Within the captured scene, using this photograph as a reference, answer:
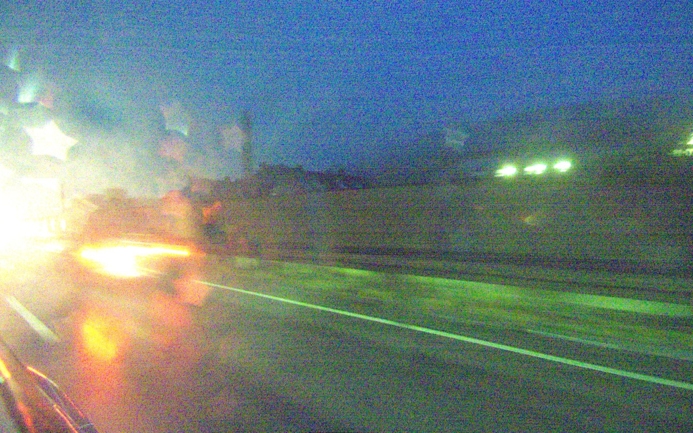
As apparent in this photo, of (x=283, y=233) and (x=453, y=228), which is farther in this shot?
(x=283, y=233)

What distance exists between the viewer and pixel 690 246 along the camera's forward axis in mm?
4685

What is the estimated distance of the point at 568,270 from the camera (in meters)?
4.67

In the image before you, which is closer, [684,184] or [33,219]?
[684,184]

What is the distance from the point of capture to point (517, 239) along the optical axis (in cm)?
605

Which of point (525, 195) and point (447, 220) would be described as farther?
point (447, 220)

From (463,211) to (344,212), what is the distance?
9.61 ft

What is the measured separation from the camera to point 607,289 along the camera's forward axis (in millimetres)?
4424

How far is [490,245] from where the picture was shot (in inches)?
249

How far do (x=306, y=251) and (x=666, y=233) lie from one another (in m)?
6.03

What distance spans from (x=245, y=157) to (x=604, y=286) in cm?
1758

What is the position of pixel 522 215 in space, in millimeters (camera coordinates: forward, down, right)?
(6013, 11, 3033)

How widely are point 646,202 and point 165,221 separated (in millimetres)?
7693

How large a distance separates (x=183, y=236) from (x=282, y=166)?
6026cm

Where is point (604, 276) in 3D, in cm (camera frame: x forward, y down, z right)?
(447, 74, 328)

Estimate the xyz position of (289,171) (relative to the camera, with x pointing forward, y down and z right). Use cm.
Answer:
(6589, -774, -952)

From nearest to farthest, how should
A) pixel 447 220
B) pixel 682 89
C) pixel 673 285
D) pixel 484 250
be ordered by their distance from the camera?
pixel 673 285
pixel 682 89
pixel 484 250
pixel 447 220

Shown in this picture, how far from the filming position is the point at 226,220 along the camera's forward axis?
38.7 ft

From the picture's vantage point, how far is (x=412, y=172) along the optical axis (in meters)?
7.29

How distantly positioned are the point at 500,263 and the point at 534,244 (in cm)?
105

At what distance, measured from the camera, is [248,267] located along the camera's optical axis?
10.5 meters

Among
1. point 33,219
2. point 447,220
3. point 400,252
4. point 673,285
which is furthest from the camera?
point 33,219

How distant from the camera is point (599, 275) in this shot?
4.48 m
